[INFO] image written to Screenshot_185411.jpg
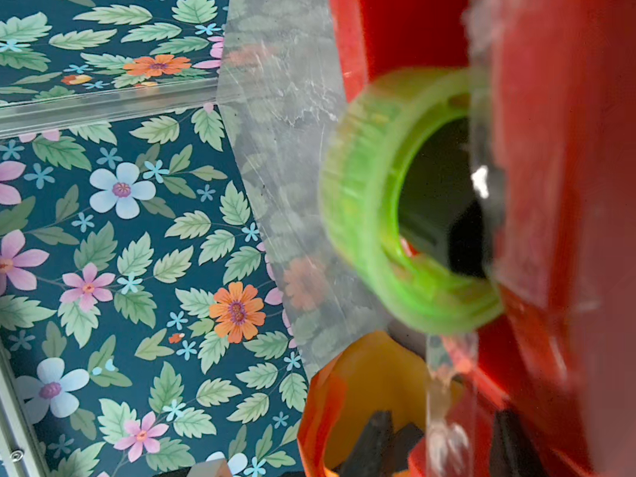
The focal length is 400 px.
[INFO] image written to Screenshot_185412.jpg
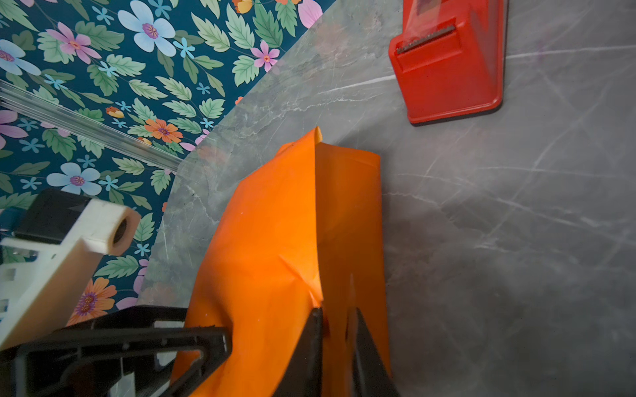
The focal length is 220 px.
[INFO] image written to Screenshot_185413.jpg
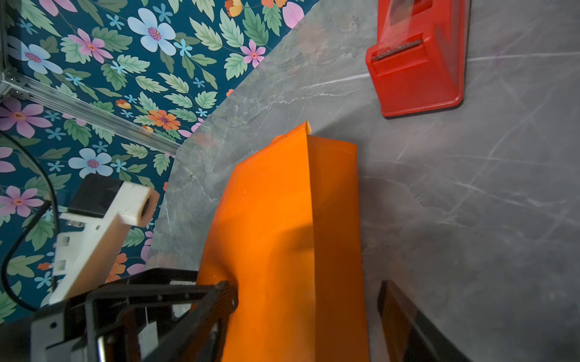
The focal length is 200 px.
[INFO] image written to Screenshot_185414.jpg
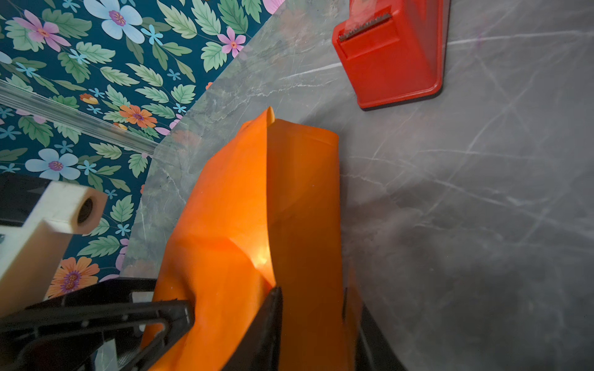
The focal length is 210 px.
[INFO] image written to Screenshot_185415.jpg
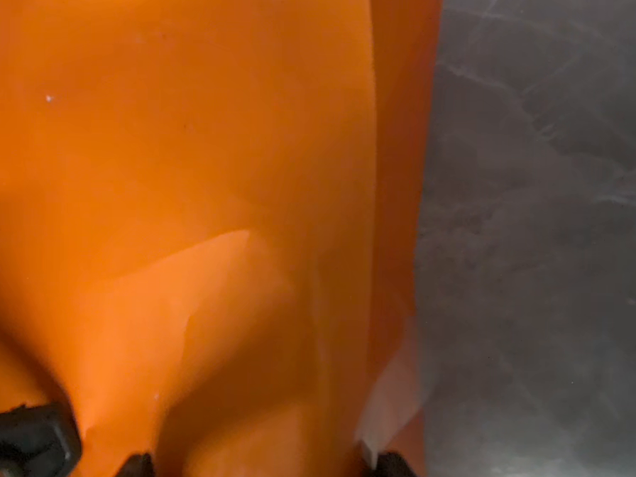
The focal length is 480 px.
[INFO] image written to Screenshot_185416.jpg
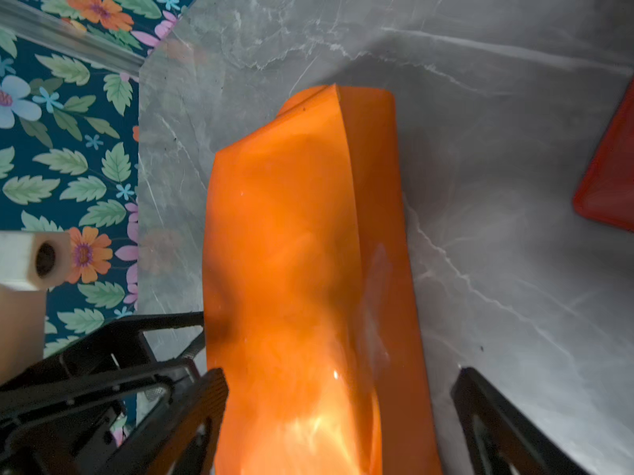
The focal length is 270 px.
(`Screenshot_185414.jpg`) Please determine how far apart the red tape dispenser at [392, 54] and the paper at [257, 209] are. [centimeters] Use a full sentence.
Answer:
The actual distance between the red tape dispenser at [392, 54] and the paper at [257, 209] is close to 11.5 centimeters.
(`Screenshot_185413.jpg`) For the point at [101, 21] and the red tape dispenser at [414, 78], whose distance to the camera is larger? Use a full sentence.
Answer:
Comparing how far the point at [101, 21] and the red tape dispenser at [414, 78] are from the camera, the farther is the point at [101, 21].
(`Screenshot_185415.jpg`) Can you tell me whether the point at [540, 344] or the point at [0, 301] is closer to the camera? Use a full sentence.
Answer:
Out of the point at [540, 344] and the point at [0, 301], closest to the camera is the point at [0, 301].
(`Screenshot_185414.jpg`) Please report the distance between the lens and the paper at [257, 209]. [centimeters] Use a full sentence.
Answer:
The distance from the camera to the paper at [257, 209] comes out to 11.2 centimeters.
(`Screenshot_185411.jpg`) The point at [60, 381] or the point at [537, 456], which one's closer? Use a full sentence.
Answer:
Of the point at [537, 456] and the point at [60, 381], the shallower in depth is the point at [537, 456].
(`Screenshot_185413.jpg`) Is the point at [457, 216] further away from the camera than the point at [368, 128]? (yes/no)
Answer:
no
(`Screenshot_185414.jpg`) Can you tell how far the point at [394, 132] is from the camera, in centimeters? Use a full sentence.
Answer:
From the lens, the point at [394, 132] is about 15.8 centimeters away.
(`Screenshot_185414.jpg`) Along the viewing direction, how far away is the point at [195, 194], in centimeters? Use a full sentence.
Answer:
From where the picture was taken, the point at [195, 194] is about 17.0 centimeters away.
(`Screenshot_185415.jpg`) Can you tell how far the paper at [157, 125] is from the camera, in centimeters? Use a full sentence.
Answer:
The range from the camera to the paper at [157, 125] is 9.0 centimeters.
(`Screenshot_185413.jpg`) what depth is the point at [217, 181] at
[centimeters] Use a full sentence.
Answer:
The estimated depth of the point at [217, 181] from the camera is 40.6 centimeters.
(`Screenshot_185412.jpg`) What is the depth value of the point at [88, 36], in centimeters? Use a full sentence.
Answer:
The distance from the camera to the point at [88, 36] is 41.4 centimeters.
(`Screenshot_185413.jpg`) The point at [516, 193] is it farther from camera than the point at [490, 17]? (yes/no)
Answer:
no
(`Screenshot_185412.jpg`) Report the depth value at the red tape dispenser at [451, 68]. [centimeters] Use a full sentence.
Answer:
The red tape dispenser at [451, 68] lies at roughly 12.8 centimeters from the camera.
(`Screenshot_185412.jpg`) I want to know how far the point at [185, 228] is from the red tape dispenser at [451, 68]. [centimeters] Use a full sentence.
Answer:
Between the point at [185, 228] and the red tape dispenser at [451, 68], the distance is 51.6 centimeters.
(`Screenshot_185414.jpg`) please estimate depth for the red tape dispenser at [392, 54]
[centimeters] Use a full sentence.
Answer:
The red tape dispenser at [392, 54] is at a depth of 12.4 centimeters.
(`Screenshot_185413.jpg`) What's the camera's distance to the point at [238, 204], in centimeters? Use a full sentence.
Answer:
The camera sees the point at [238, 204] at a depth of 17.8 centimeters.
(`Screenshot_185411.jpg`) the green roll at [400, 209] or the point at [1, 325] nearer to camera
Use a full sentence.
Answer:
Looking at the green roll at [400, 209] and the point at [1, 325], what sits nearer the lens is the green roll at [400, 209].
